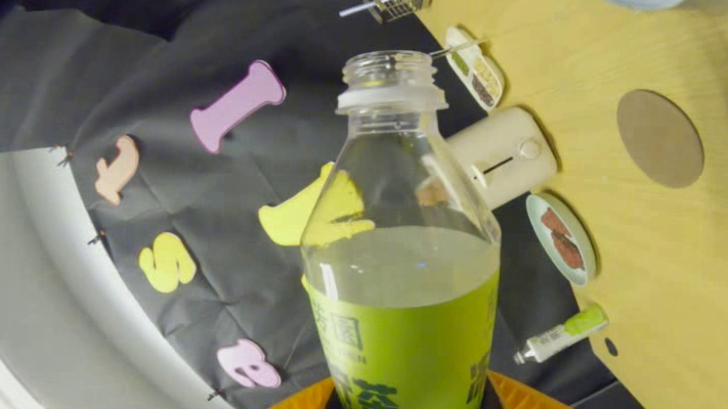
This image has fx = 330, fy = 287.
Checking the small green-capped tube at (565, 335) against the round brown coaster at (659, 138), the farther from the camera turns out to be the small green-capped tube.
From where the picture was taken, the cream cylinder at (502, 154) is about 0.42 m away.
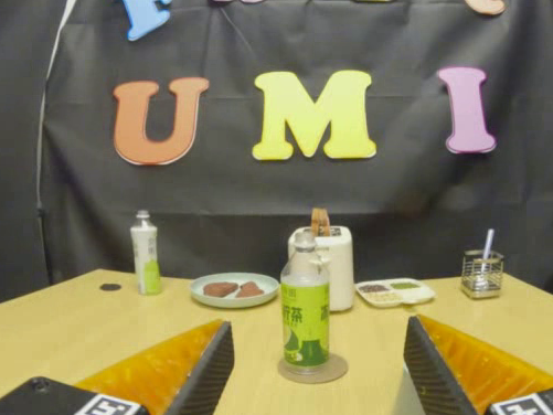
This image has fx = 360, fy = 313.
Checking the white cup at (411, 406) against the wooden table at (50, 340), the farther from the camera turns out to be the wooden table.
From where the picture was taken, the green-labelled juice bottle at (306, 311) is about 0.41 m away.
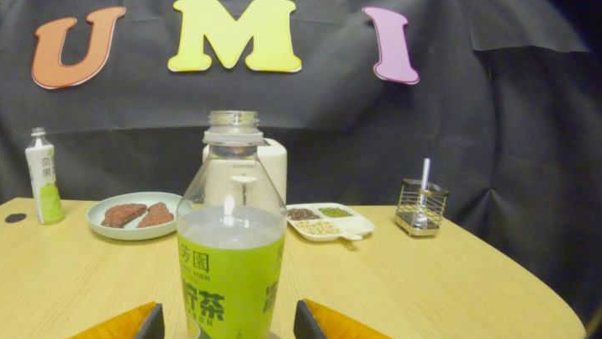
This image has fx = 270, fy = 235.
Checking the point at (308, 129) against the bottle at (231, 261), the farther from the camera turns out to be the point at (308, 129).
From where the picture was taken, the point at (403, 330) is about 0.22 m away.
